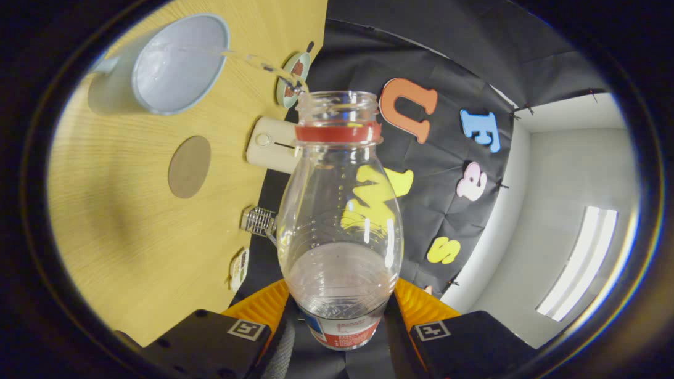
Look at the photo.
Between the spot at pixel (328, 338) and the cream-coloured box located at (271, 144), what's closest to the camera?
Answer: the spot at pixel (328, 338)
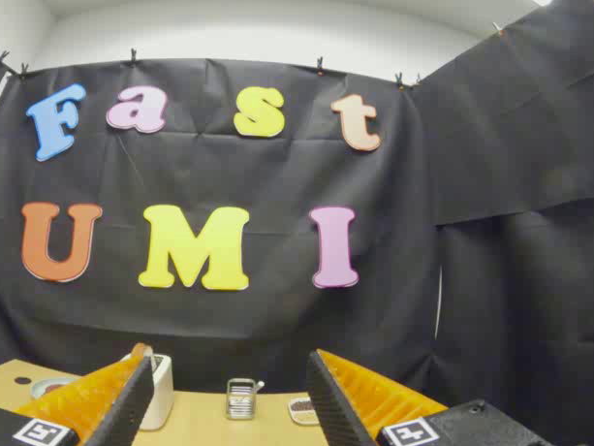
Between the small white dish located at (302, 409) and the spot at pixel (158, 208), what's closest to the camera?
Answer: the small white dish located at (302, 409)
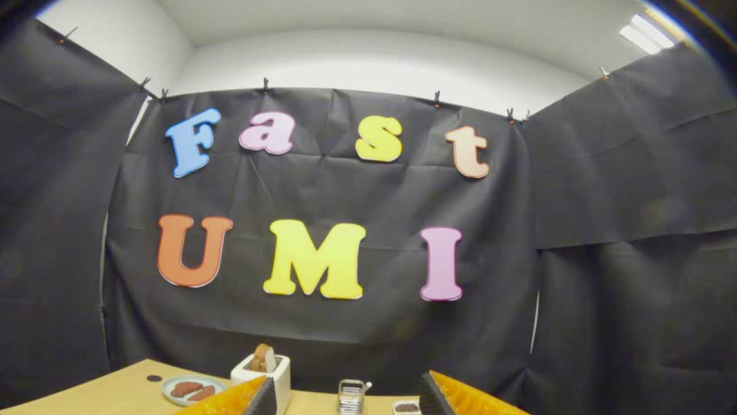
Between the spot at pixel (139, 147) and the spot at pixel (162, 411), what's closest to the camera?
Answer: the spot at pixel (162, 411)
